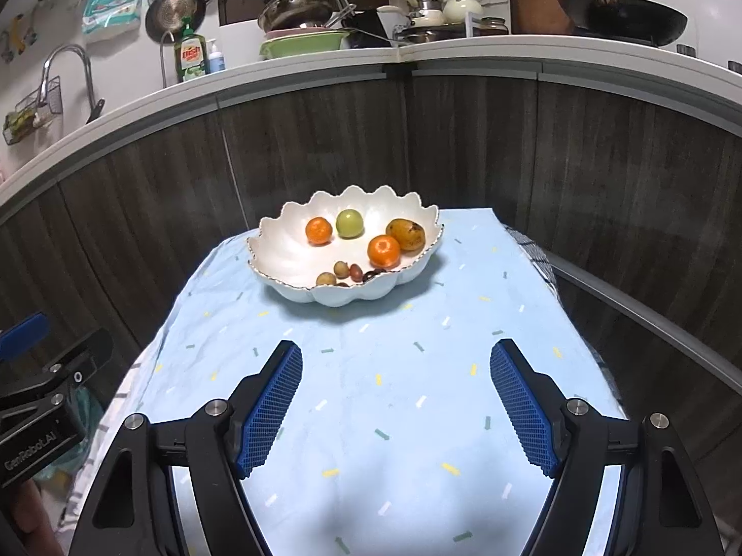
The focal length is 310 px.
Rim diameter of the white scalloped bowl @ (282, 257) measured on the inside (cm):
27
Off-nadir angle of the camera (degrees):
54
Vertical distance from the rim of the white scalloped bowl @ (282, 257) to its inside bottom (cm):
6
